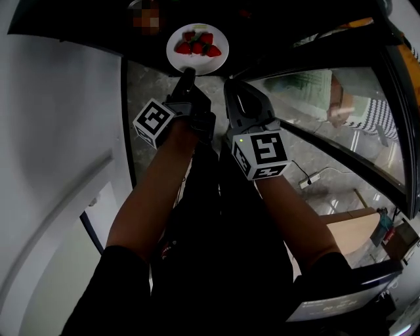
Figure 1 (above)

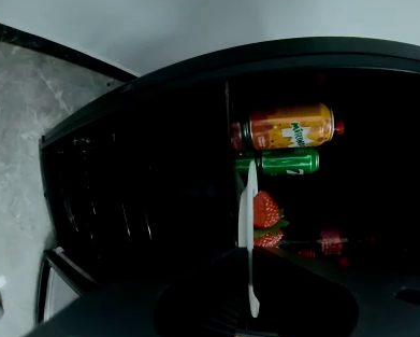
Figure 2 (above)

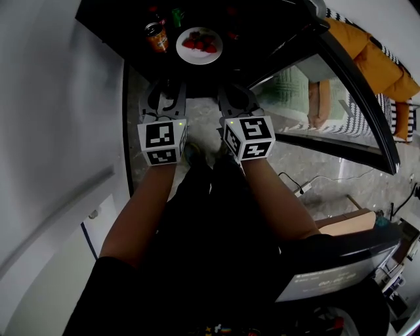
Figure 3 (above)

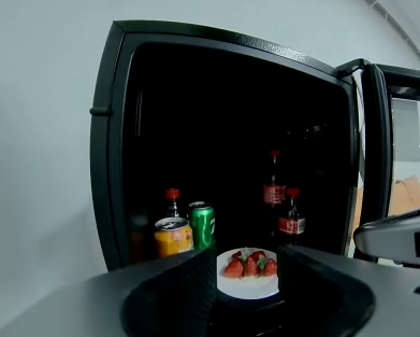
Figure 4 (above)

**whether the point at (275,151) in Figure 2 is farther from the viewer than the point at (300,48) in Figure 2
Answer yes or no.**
yes

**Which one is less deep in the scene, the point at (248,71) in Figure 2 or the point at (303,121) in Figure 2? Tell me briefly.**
Should be the point at (248,71) in Figure 2.

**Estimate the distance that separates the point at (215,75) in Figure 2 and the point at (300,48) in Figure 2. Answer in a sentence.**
That's roughly 0.084 meters.

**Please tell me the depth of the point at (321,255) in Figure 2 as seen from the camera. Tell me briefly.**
Roughly 0.226 meters from the viewpoint.

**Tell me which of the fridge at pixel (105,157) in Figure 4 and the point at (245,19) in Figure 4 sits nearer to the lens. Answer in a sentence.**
The fridge at pixel (105,157) in Figure 4 is closest.

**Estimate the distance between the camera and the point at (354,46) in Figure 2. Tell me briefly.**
Looks like 0.086 meters.

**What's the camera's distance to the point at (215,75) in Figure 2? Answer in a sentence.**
That's 0.146 meters.

